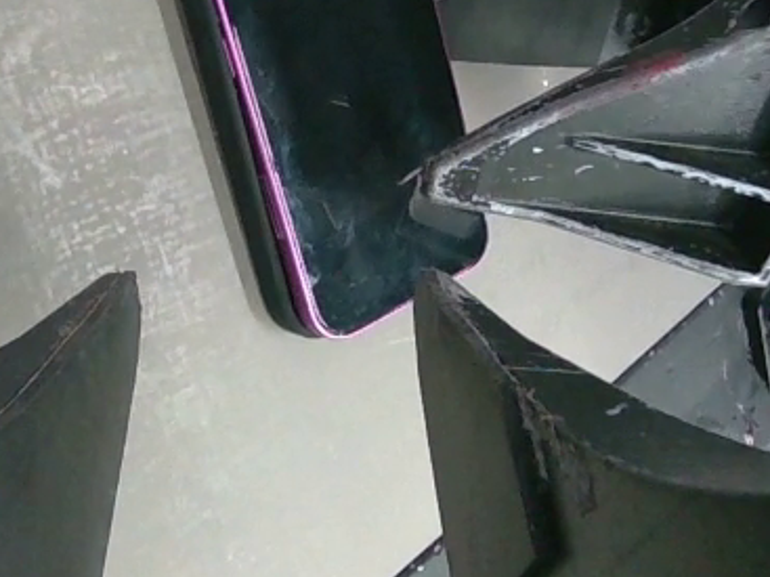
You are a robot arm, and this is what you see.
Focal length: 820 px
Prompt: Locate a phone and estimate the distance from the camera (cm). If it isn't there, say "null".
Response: <322, 40>, 22.7 cm

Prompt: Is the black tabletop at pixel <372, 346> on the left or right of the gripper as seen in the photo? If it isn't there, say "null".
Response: null

